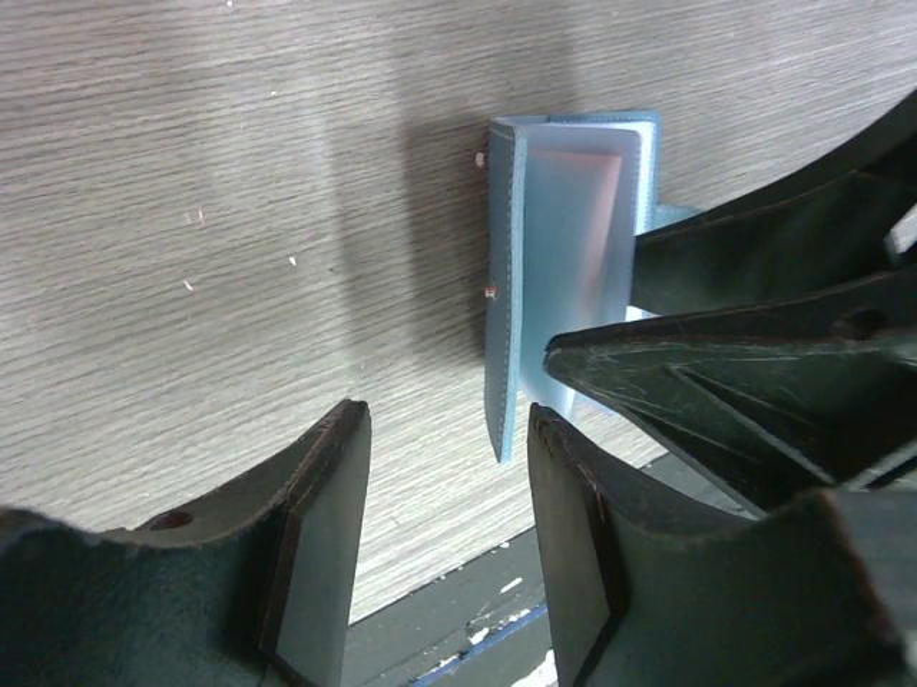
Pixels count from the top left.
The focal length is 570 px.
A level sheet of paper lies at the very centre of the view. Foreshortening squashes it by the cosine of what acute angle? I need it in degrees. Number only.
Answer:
34
